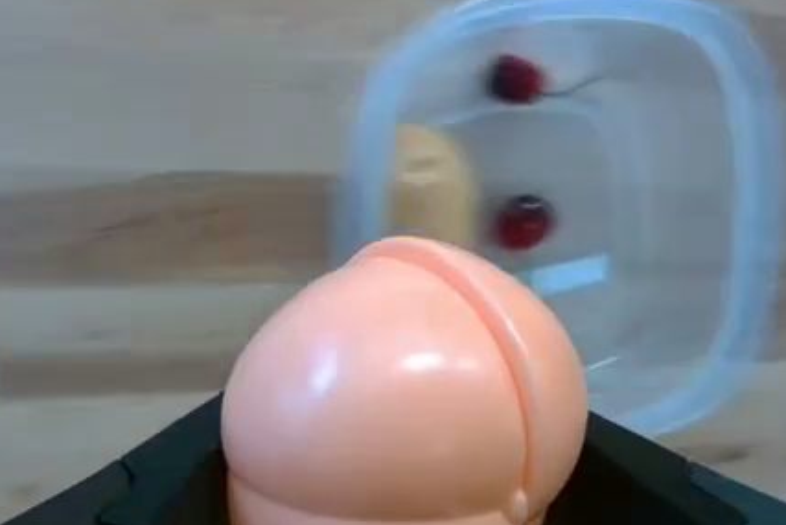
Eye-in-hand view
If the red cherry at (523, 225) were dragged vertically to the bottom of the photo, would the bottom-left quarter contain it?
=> No
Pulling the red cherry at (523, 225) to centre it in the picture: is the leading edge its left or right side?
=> Left
